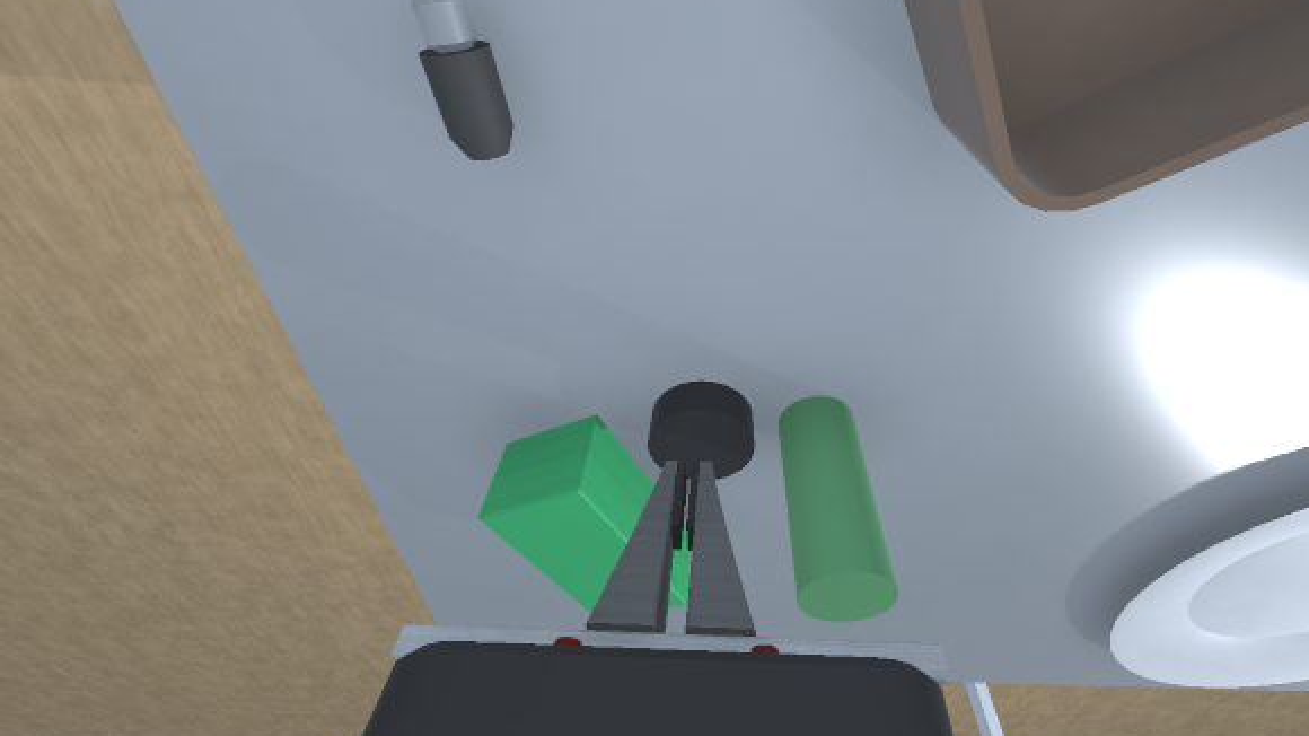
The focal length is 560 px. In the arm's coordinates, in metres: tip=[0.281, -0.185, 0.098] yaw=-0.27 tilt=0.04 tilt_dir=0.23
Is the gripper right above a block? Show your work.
Block: pixel (574, 506)
Where the gripper would land: (700, 280)
Offset right in the picture ≈ -0.051 m
Offset up in the picture ≈ -0.084 m
Picture right, in the arm's axes = (cos(yaw), sin(yaw)) = (cos(-0.27), sin(-0.27)) = (0.964, -0.267)
Picture up, in the arm's axes = (-sin(yaw), cos(yaw)) = (0.267, 0.964)
Move = offset right × picture right + offset up × picture up = -0.051 × (0.964, -0.267) + (-0.084) × (0.267, 0.964) = (-0.072, -0.067) m
Target = tip + move = (0.281, -0.185) + (-0.072, -0.067) = (0.209, -0.252) m
Length of the move = √((-0.072)² + (-0.067)²) = 0.098 m
Lined up (within 0.02 m)? 0.098 ≥ 0.02, so no
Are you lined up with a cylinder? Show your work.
Cylinder: pixel (833, 515)
Where the gripper would land: (700, 280)
Offset right in the picture ≈ 0.050 m
Offset up in the picture ≈ -0.061 m
Picture right, in the arm's axes = (cos(yaw), sin(yaw)) = (cos(-0.27), sin(-0.27)) = (0.964, -0.267)
Picture up, in the arm's axes = (-sin(yaw), cos(yaw)) = (0.267, 0.964)
Move = offset right × picture right + offset up × picture up = 0.050 × (0.964, -0.267) + (-0.061) × (0.267, 0.964) = (0.032, -0.072) m
Target = tip + move = (0.281, -0.185) + (0.032, -0.072) = (0.313, -0.257) m
Length of the move = √(0.032² + (-0.072)²) = 0.079 m
Lined up (within 0.02 m)? 0.079 ≥ 0.02, so no
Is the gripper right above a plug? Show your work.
Plug: pixel (463, 75)
Where the gripper would land: (700, 280)
Offset right in the picture ≈ -0.063 m
Offset up in the picture ≈ 0.076 m
Picture right, in the arm's axes = (cos(yaw), sin(yaw)) = (cos(-0.27), sin(-0.27)) = (0.964, -0.267)
Picture up, in the arm's axes = (-sin(yaw), cos(yaw)) = (0.267, 0.964)
Move = offset right × picture right + offset up × picture up = -0.063 × (0.964, -0.267) + 0.076 × (0.267, 0.964) = (-0.040, 0.090) m
Target = tip + move = (0.281, -0.185) + (-0.040, 0.090) = (0.241, -0.095) m
Length of the move = √((-0.040)² + 0.090²) = 0.098 m
Lined up (within 0.02 m)? 0.098 ≥ 0.02, so no
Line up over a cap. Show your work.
Cap: pixel (703, 427)
Where the gripper would land: (700, 280)
Offset right in the picture ≈ 0.002 m
Offset up in the picture ≈ -0.063 m
Picture right, in the arm's axes = (cos(yaw), sin(yaw)) = (cos(-0.27), sin(-0.27)) = (0.964, -0.267)
Picture up, in the arm's axes = (-sin(yaw), cos(yaw)) = (0.267, 0.964)
Move = offset right × picture right + offset up × picture up = 0.002 × (0.964, -0.267) + (-0.063) × (0.267, 0.964) = (-0.015, -0.061) m
Target = tip + move = (0.281, -0.185) + (-0.015, -0.061) = (0.266, -0.246) m
Length of the move = √((-0.015)² + (-0.061)²) = 0.063 m
Lined up before moving (within 0.02 m)? 0.063 ≥ 0.02, so no
